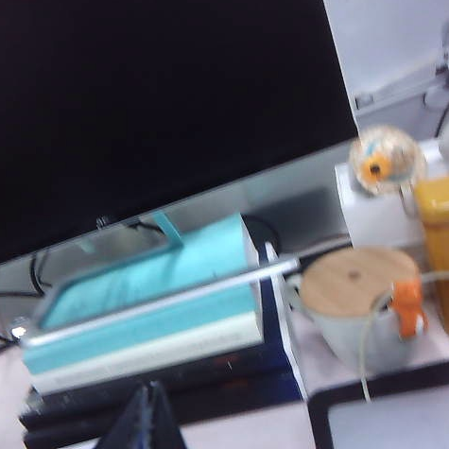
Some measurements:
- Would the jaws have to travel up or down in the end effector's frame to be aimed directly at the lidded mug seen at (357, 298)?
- Down.
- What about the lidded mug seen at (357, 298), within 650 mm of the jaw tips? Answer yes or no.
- Yes.
